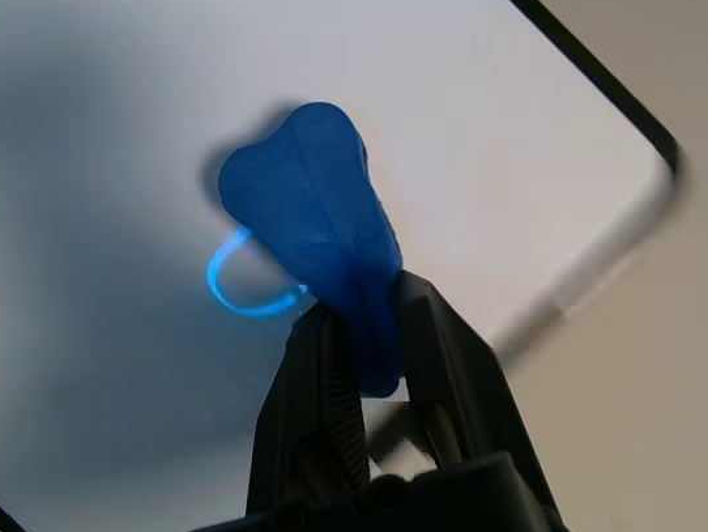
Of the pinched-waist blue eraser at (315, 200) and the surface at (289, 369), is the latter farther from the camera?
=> no
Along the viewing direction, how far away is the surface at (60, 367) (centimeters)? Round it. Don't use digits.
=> sixteen centimetres
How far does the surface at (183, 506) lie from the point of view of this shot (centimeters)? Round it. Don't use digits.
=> eighteen centimetres
